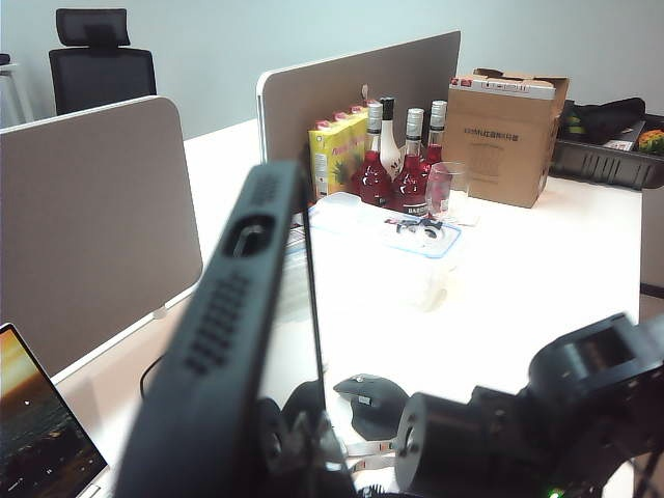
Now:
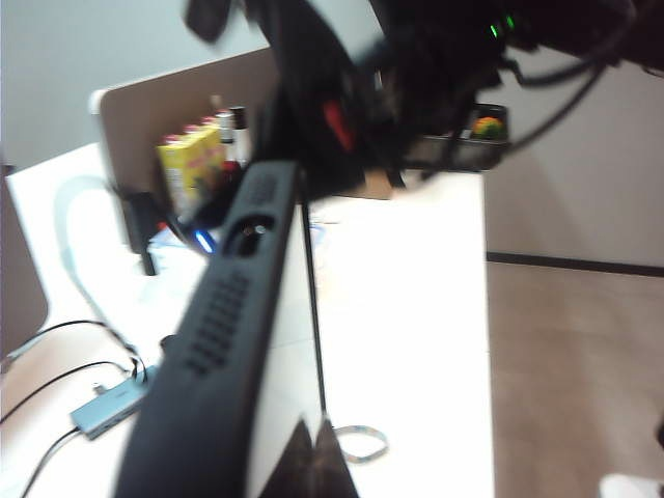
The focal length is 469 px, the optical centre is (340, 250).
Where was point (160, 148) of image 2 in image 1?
[311, 133]
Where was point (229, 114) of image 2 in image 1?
[379, 105]
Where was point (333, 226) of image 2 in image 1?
[468, 229]
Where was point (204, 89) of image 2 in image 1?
[356, 79]
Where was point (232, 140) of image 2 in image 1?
[379, 131]
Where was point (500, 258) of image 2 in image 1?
[645, 290]
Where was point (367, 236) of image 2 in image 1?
[503, 244]
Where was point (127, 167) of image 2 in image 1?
[279, 148]
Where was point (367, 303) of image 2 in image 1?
[497, 315]
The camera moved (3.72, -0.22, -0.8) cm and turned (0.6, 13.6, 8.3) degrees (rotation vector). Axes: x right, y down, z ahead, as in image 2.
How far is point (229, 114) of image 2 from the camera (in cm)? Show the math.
In image 1: (379, 105)
Lens distortion: small
Corrected for the turn = (379, 105) rotated by (-0.6, -13.6, -8.3) degrees = (246, 112)
Parallax in x = 246 − 229 = 17 px
Pixels from centre = 246 − 340 = -94 px
Depth = (focal length × move right − pixels from centre × move ahead) ÷ parallax = (469 × 3.72 − (-94) × (-0.8)) ÷ 17 = (1744.68 − 75.2) ÷ 17 = 1669.48 ÷ 17 = 98.2 cm
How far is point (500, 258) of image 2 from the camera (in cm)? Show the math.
In image 1: (645, 290)
Lens distortion: small
Corrected for the turn = (645, 290) rotated by (-0.6, -13.6, -8.3) degrees = (508, 258)
Parallax in x = 508 − 500 = 8 px, too small to triangulate
Depth ≈ 257.9 cm
